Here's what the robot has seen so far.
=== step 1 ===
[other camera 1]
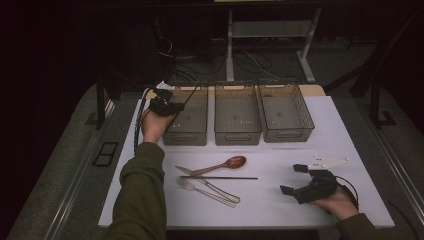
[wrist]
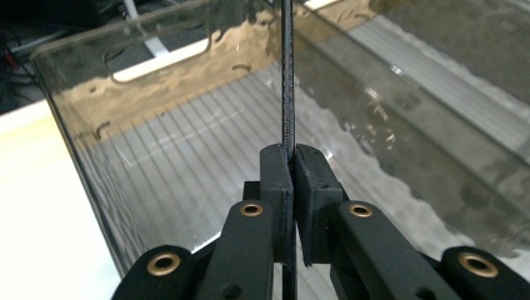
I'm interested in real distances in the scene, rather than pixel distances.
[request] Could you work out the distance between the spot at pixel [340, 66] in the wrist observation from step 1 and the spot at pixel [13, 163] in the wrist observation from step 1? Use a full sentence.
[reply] Measured point to point, the spot at pixel [340, 66] in the wrist observation from step 1 and the spot at pixel [13, 163] in the wrist observation from step 1 are 0.250 meters apart.
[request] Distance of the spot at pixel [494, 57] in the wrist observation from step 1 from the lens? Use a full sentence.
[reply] The estimated depth of the spot at pixel [494, 57] in the wrist observation from step 1 from the camera is 0.255 meters.
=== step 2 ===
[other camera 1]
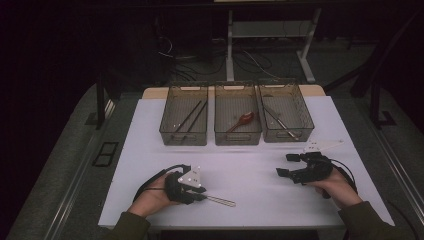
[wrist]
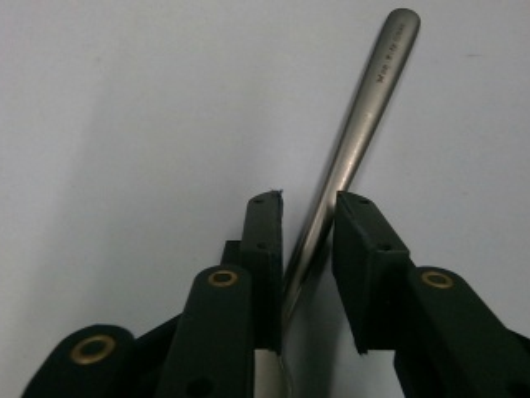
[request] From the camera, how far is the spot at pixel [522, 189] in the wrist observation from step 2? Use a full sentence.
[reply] The spot at pixel [522, 189] in the wrist observation from step 2 has a depth from the camera of 0.115 meters.
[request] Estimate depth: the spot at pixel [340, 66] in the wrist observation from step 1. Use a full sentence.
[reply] The z-distance from the camera to the spot at pixel [340, 66] in the wrist observation from step 1 is 0.169 meters.
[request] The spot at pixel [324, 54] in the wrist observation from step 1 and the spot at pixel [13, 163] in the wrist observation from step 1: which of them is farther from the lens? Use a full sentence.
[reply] In terms of distance to the camera, between the spot at pixel [324, 54] in the wrist observation from step 1 and the spot at pixel [13, 163] in the wrist observation from step 1 the larger belongs to the spot at pixel [13, 163] in the wrist observation from step 1.
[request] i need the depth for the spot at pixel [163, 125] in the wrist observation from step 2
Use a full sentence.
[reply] From the lens, the spot at pixel [163, 125] in the wrist observation from step 2 is about 0.129 meters away.
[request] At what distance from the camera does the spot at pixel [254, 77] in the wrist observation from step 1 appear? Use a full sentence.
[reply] The depth at the spot at pixel [254, 77] in the wrist observation from step 1 is 0.265 meters.
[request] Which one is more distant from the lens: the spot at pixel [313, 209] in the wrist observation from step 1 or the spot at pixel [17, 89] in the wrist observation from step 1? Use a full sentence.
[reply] Of the pair the spot at pixel [313, 209] in the wrist observation from step 1 and the spot at pixel [17, 89] in the wrist observation from step 1, the one farther out is the spot at pixel [17, 89] in the wrist observation from step 1.
